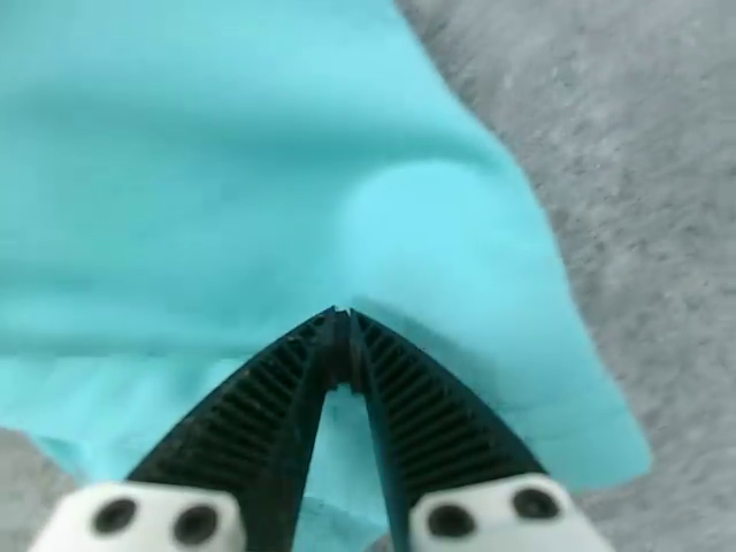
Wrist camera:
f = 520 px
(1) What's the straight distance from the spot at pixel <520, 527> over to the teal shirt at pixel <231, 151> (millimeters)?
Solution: ~102 mm
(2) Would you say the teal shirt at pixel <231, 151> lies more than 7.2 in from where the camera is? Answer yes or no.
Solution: no
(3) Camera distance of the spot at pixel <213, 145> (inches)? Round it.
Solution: ~5 in
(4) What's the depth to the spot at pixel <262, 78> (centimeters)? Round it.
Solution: ~12 cm
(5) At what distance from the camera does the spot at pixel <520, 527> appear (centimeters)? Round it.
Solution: ~7 cm
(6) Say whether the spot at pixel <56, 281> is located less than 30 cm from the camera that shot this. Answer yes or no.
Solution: yes
